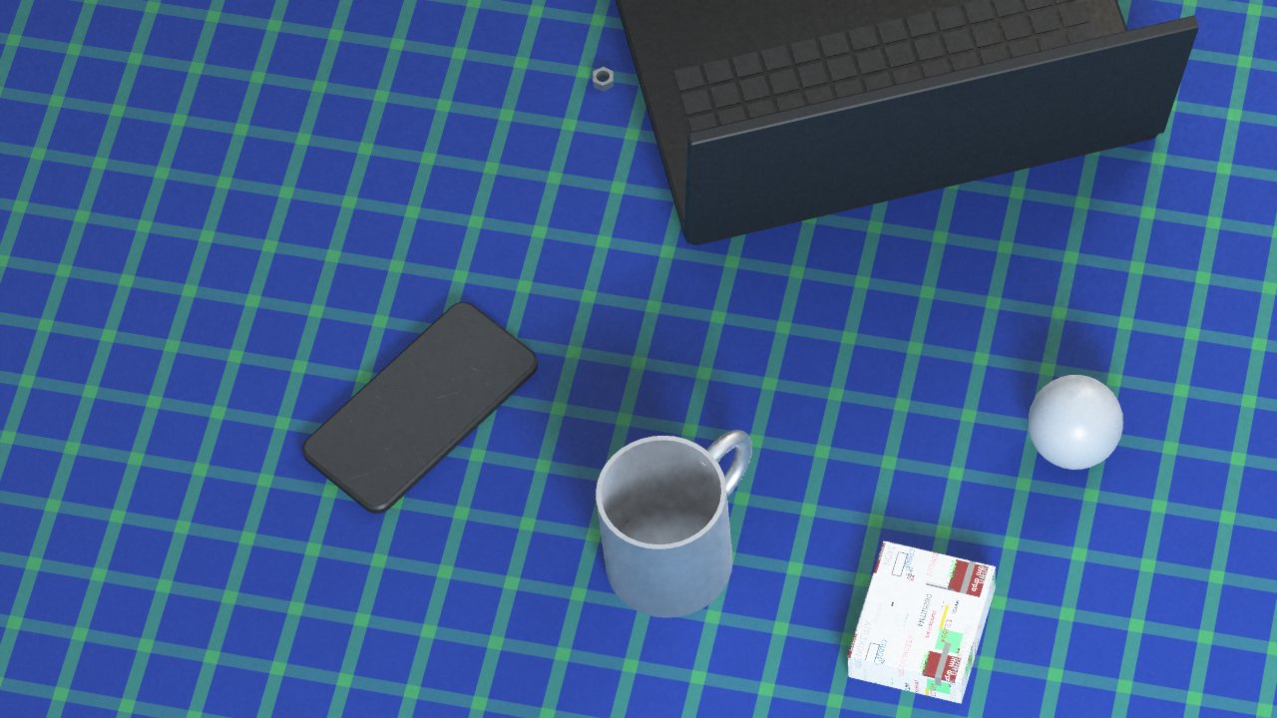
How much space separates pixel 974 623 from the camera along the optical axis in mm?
2772

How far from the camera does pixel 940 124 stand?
2.841 m

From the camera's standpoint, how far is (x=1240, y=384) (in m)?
2.878

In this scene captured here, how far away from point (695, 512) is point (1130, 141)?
14.80 inches

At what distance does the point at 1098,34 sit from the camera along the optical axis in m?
3.004

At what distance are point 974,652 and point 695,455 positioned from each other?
200mm

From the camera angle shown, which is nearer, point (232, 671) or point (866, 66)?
point (232, 671)

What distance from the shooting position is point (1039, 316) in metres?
2.912

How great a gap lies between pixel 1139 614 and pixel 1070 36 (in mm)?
410

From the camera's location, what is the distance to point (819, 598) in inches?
110.98

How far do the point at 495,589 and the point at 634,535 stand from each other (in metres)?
0.090

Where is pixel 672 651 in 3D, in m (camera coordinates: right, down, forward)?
(0.020, 0.173, 2.806)

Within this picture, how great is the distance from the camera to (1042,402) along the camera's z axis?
282.4 cm

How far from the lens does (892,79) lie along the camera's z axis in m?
2.996

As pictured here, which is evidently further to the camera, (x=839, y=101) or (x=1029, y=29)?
(x=1029, y=29)

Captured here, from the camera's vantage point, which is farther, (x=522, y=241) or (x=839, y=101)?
(x=522, y=241)

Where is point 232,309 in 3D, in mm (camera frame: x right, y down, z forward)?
(-252, -31, 2950)
